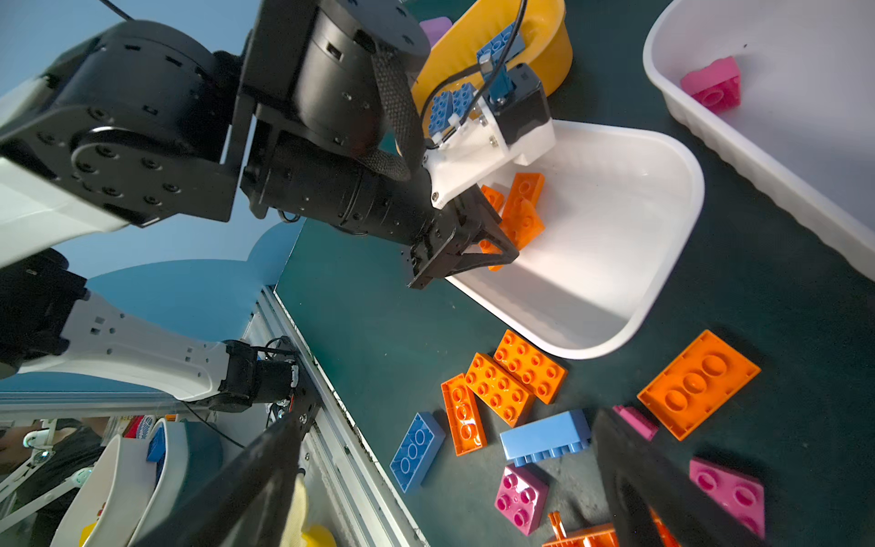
Q1. How far would my fingertips travel in a straight line to get to the yellow plastic tub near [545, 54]? Report lengths in m. Number only.
A1. 0.340

Q2. How far are the fingers' ends from the small pink brick near [736, 491]? Report lengths in m. Number only.
A2. 0.198

Q3. Tell me whether the jaws would still fall short of the blue rectangular brick near [557, 436] once pushed 0.2 m along their axis. Return a boolean.
A3. False

